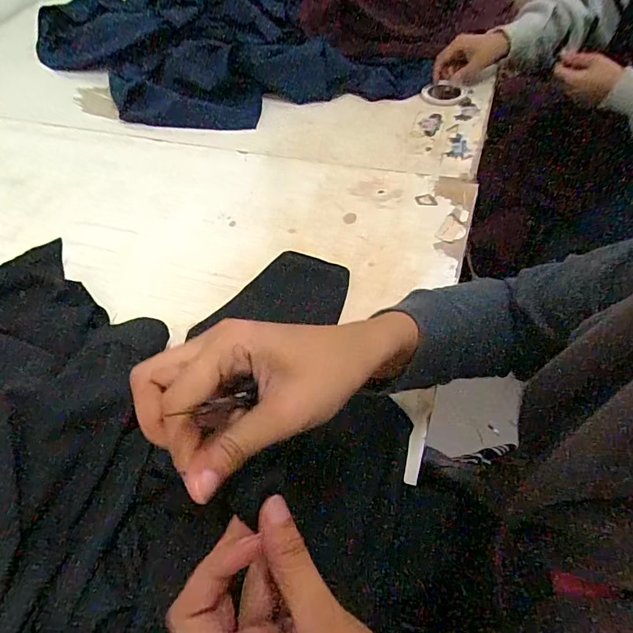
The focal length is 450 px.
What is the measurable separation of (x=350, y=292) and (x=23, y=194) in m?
0.545

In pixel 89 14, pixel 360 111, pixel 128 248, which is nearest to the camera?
pixel 128 248

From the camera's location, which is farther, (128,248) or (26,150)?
(26,150)

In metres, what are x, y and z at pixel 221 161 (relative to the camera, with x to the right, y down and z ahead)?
(-0.147, -0.241, 0.697)

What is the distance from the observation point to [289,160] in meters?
0.689

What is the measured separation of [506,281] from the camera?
0.415 meters

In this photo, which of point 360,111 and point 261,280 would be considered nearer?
point 261,280

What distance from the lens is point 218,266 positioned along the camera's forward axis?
57.0 cm

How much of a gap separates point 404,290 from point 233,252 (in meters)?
0.223

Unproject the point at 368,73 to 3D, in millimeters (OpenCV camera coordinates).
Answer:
(104, -490, 905)

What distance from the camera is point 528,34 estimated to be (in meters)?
0.748

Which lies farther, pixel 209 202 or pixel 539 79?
pixel 539 79

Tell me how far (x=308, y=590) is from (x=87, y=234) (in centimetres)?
57.2

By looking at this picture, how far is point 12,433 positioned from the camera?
399 millimetres

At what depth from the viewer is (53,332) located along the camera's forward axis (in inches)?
18.68

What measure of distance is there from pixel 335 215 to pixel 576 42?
55.5 cm

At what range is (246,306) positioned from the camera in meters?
0.525

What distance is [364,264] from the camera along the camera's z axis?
0.553 metres

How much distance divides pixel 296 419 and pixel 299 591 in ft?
0.256

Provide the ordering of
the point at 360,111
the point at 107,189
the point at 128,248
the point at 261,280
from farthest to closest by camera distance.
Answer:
the point at 360,111 → the point at 107,189 → the point at 128,248 → the point at 261,280

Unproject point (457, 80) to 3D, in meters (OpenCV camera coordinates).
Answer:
(0.237, -0.397, 0.758)

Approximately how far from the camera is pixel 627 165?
68.5 centimetres

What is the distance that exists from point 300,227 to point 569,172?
0.430m
